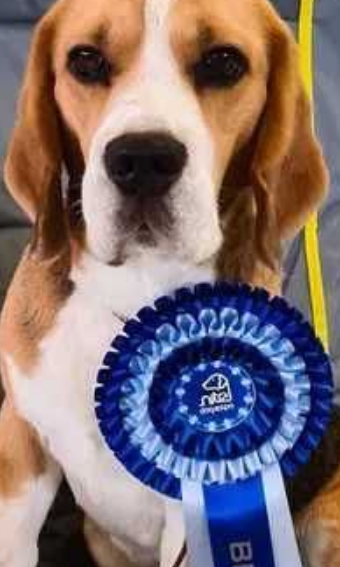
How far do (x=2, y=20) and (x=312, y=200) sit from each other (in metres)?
0.29

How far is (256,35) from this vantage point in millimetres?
961

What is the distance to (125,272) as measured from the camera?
94cm

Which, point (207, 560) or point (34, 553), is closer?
point (207, 560)

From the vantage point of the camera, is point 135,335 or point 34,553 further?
point 34,553

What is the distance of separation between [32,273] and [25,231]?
2.5 inches

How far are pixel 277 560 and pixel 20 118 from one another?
1.29 ft

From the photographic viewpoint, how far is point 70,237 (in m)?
0.99

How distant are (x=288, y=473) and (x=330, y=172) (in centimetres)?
34

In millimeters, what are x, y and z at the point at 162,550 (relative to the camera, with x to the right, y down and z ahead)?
(-6, 203, 995)

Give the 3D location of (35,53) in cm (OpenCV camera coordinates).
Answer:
(-10, -17, 99)

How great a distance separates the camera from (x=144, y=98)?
2.79 feet

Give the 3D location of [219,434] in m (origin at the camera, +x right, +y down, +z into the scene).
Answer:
(0.03, 0.10, 0.85)

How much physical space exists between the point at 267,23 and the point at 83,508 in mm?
401

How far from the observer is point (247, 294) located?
2.86ft

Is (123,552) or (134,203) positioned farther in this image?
(123,552)

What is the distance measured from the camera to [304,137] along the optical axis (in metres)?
1.01

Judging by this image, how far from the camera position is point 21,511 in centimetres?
103

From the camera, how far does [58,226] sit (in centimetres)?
99

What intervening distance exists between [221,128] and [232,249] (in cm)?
11

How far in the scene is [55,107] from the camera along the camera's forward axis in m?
0.97
